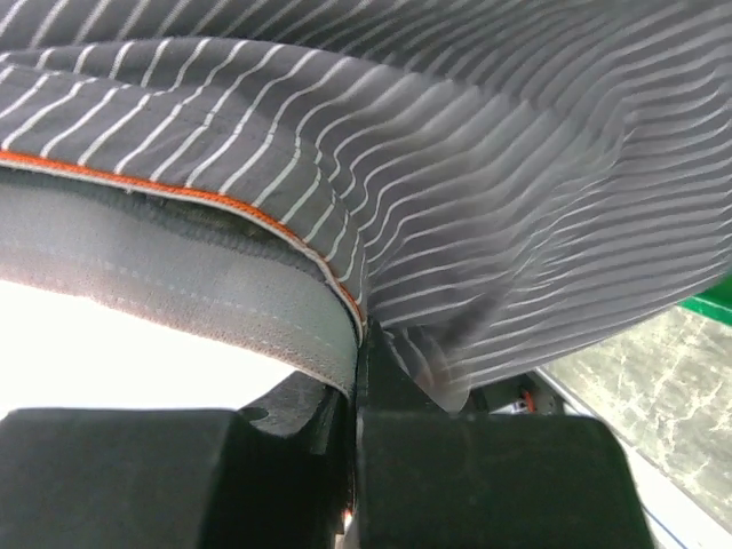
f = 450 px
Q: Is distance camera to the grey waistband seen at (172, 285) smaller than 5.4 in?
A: Yes.
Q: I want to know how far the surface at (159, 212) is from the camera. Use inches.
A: Roughly 4 in from the viewpoint.
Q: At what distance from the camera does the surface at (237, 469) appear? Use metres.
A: Close to 0.04 m.
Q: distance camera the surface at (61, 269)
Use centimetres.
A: It's 8 cm away.
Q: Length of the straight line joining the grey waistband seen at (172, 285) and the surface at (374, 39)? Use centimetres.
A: I get 7 cm.
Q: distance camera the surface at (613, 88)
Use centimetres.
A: Approximately 13 cm.
